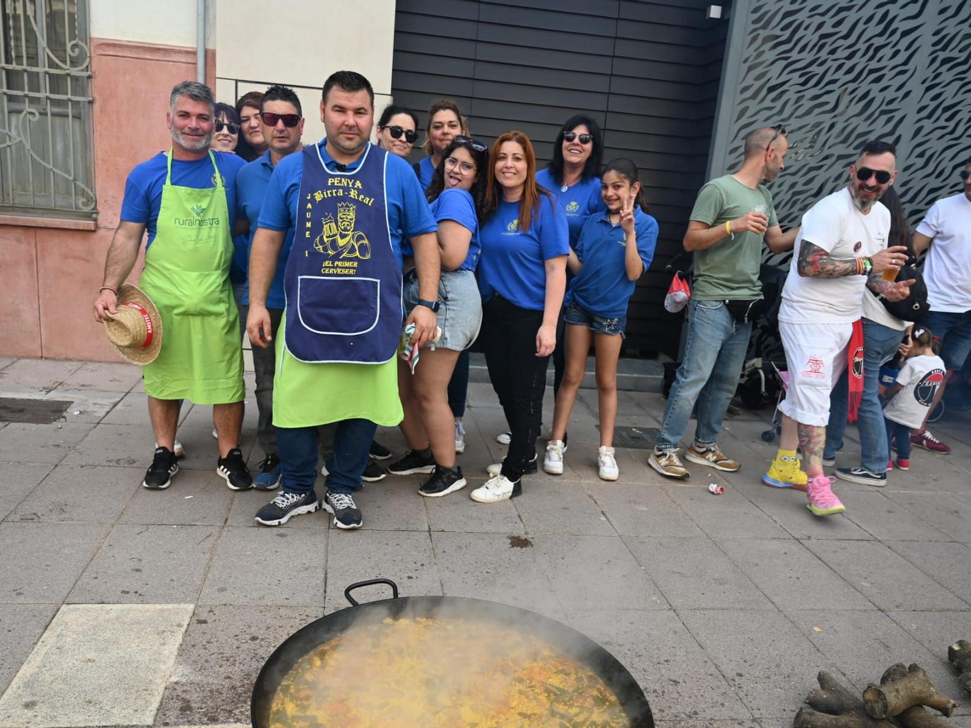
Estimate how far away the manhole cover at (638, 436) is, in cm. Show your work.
Edge pixels: (614, 435), (656, 438)
Actual size: about 32.7 cm
Apparent size = sqrt((656 - 614)^2 + (438 - 435)^2) = 42 px
Focal length: about 770 px
Distance from the camera = focal length * actual size / apparent size = 770 * 32.7 / 42 = 599.5 cm
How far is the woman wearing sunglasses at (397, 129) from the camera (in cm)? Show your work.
Edge pixels: (408, 109), (389, 152)
Actual size: about 27.0 cm
Apparent size = sqrt((408 - 389)^2 + (152 - 109)^2) = 47 px
Distance from the camera = focal length * actual size / apparent size = 770 * 27.0 / 47 = 442.3 cm
